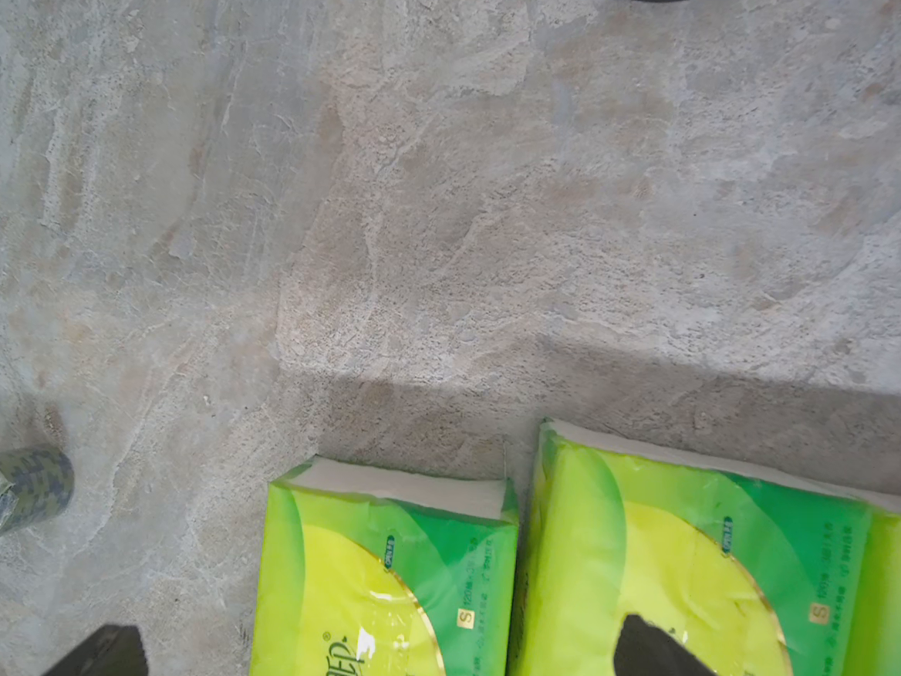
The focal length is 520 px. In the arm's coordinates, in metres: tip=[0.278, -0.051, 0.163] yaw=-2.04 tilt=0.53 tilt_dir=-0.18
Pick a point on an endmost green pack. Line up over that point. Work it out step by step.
Endmost green pack: at (389, 551)
Going straight down, the gripper lands at: (425, 515)
Error right in the image ~ -0.013 m
Error up in the image ~ -0.012 m
Image right, in the arm's axes = (cos(yaw), sin(yaw)) = (cos(-2.04), sin(-2.04)) = (-0.452, -0.892)
Image up, in the arm's axes = (-sin(yaw), cos(yaw)) = (0.892, -0.452)
Move = error right * image right + error up * image up = -0.013 * (-0.452, -0.892) + (-0.012) * (0.892, -0.452) = (-0.005, 0.017) m
New position = tip + move = (0.278, -0.051) + (-0.005, 0.017) = (0.273, -0.034) m
Distance to move = sqrt((-0.005)**2 + 0.017**2) = 0.018 m
Lined up to begin with (within 0.02 m)? 0.018 < 0.02, so yes
